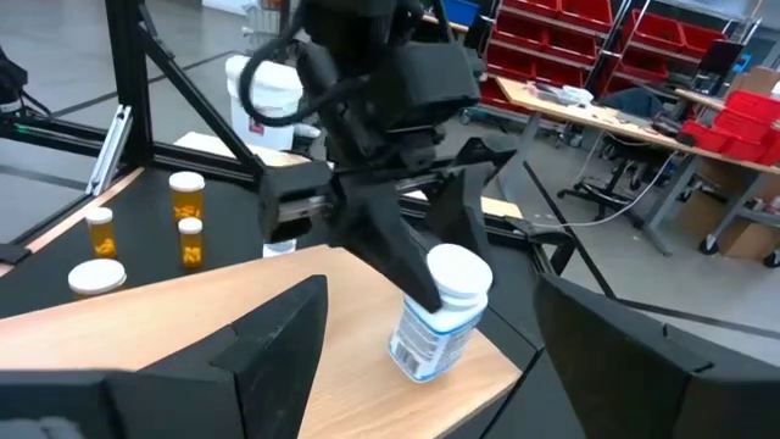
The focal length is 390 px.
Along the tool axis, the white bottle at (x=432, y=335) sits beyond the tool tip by 3.7 inches.
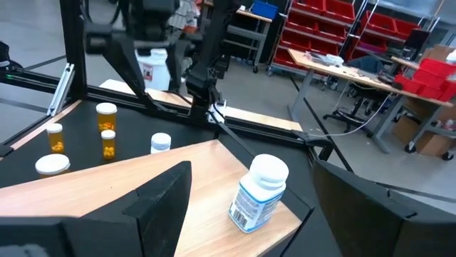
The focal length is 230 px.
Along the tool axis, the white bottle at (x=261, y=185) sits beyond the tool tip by 4.1 inches.
